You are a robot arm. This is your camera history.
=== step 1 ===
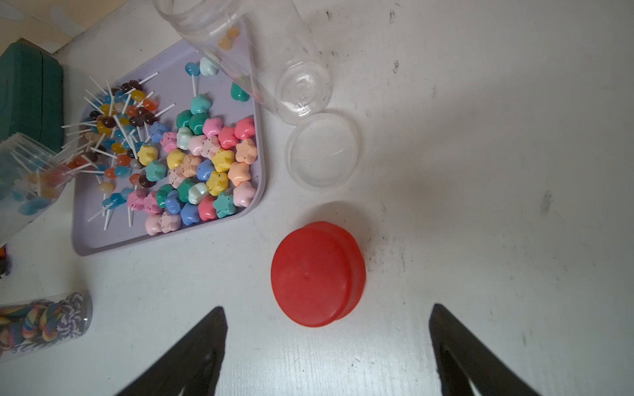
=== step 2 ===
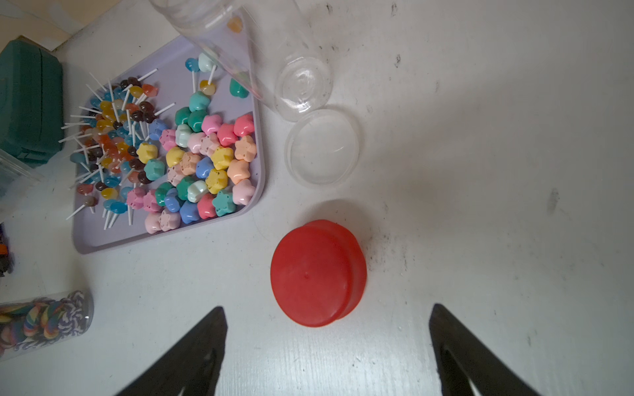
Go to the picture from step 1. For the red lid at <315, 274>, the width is 2.8 inches.
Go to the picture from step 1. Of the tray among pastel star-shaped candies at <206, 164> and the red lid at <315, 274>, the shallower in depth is the red lid.
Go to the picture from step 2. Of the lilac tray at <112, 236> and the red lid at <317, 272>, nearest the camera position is the red lid.
